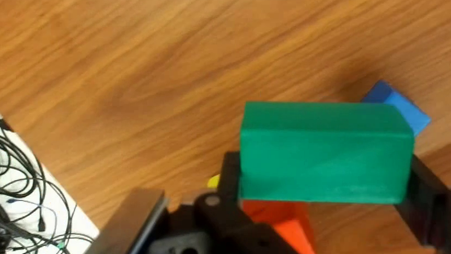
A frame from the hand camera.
To get the blue cube at (382,94) centred in the shot as soon as possible, should the camera turn left or right?

right

If a crop mistakenly cut the green block at (326,151) out of the photo, which half was removed, right or left?

right

Assuming the green block at (326,151) and the blue cube at (382,94) were identical in real size, which would cover more pixels, the blue cube at (382,94) or the green block at (326,151)?

the green block

